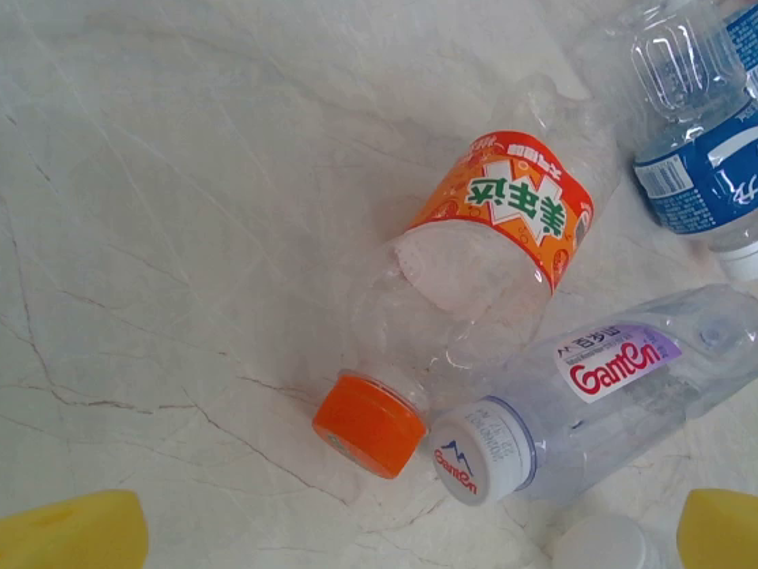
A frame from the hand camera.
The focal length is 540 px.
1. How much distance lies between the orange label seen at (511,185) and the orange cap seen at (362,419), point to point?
8.3 cm
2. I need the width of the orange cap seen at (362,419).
2.8 cm
